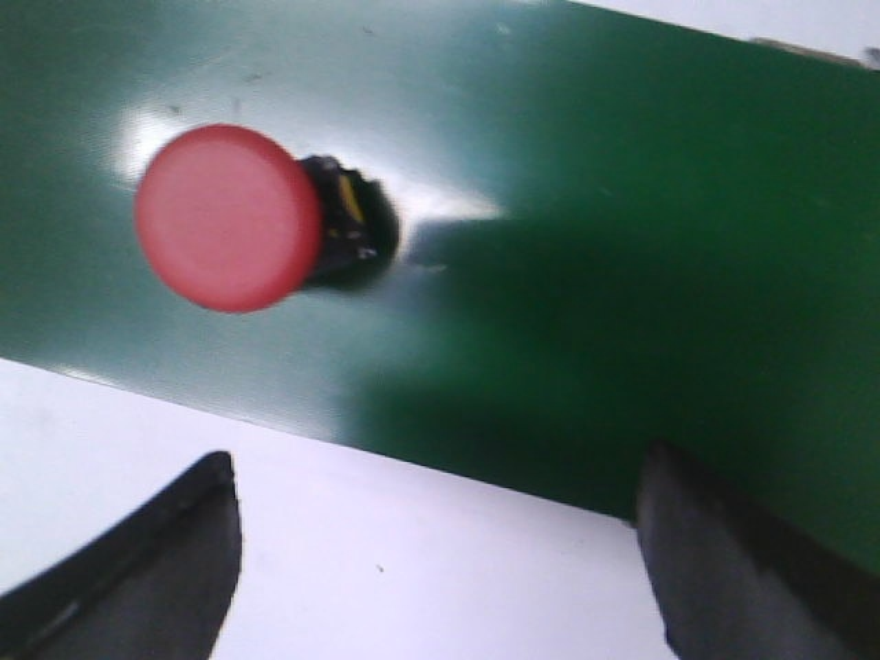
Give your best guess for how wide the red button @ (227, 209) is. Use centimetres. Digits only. 3.5
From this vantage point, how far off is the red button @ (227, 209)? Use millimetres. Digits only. 128
